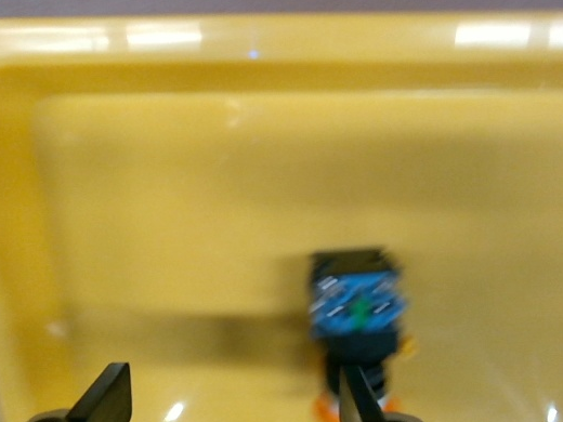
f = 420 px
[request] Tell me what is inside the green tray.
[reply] The tray is yellow; it holds a black and blue object.
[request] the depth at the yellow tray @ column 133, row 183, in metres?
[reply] 0.176 metres.
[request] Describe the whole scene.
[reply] A shiny yellow tray or bin fills most of the view, with bright reflections along its rim. Inside it is a blurry object with a dark top, a blue patterned middle and bits of orange near its base. Two dark gripper tips reach in from the bottom edge.
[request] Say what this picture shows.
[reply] It shows a blurry view of a gripper over a shiny container with a small dark and blue object in it.
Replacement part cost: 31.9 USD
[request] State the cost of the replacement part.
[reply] The replacement part costs 31.9 USD.
